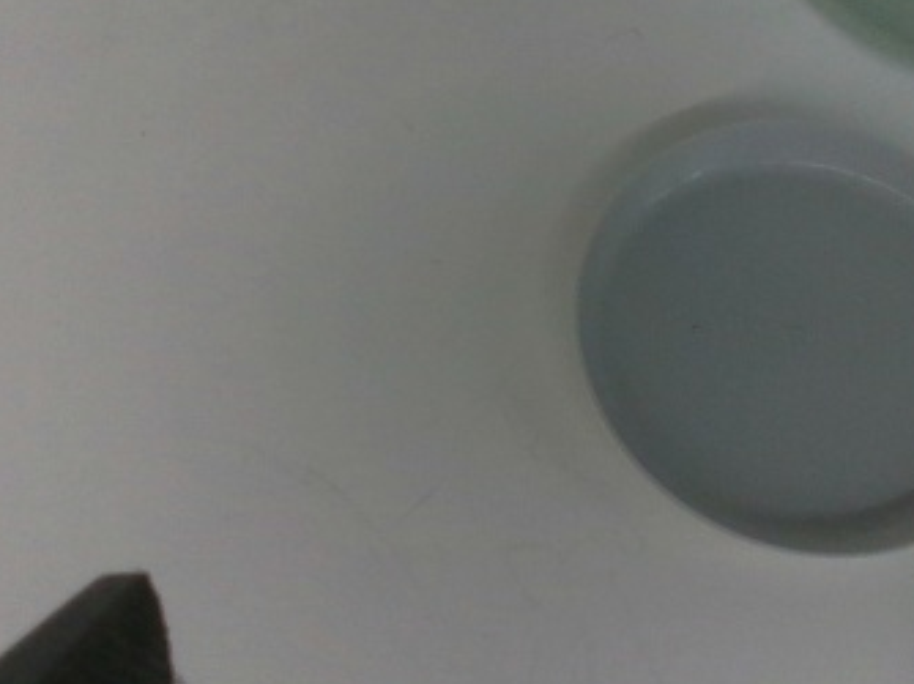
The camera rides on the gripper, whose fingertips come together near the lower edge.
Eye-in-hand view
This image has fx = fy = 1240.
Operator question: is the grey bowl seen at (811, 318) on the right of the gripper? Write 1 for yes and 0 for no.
1
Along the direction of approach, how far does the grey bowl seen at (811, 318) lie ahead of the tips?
38.4 cm
